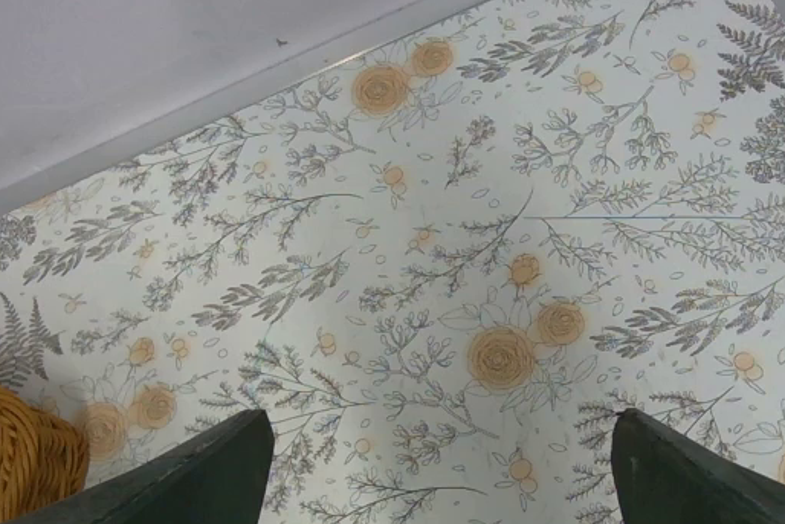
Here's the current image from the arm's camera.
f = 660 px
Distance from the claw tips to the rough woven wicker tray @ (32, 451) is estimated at 31 cm.
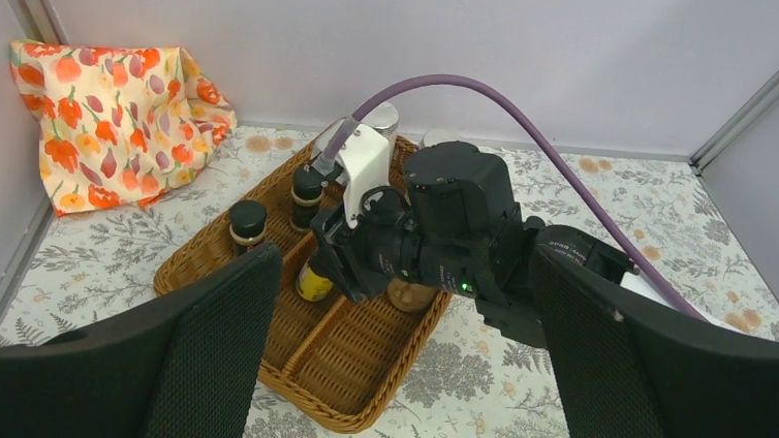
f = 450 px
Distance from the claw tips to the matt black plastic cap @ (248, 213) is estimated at 40 cm.
